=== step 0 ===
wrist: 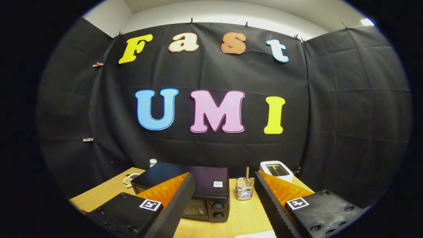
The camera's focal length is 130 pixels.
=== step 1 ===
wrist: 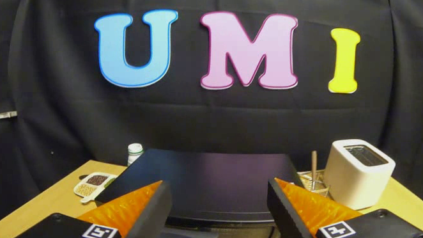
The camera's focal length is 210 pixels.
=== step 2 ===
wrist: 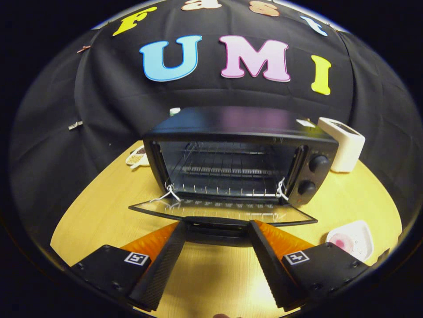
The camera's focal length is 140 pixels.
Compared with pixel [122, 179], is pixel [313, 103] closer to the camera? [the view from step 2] Nope
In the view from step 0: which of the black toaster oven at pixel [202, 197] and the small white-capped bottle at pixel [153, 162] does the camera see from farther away The small white-capped bottle
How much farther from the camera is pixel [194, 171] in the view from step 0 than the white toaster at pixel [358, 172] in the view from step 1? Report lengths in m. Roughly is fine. 0.09 metres
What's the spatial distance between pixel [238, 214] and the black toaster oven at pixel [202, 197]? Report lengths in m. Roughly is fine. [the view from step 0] 0.24 metres
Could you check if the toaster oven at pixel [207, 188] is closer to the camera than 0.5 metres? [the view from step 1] Yep
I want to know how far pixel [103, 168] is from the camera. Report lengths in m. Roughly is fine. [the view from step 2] 0.73 metres
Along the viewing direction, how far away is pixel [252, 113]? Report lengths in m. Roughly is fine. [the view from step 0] 0.86 metres
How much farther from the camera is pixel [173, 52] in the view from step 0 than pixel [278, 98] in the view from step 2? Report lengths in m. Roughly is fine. 0.21 metres
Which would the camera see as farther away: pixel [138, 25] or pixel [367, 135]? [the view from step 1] Pixel [367, 135]
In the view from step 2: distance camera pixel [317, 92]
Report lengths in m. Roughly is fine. 0.58 metres
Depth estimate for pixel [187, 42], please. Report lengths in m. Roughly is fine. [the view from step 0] 0.84 metres
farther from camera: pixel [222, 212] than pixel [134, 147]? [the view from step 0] Nope
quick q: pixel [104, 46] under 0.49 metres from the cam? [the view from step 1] Nope
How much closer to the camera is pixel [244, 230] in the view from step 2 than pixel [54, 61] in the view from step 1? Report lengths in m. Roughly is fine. 0.52 metres
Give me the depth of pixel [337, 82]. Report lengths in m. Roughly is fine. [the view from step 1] 0.74 metres
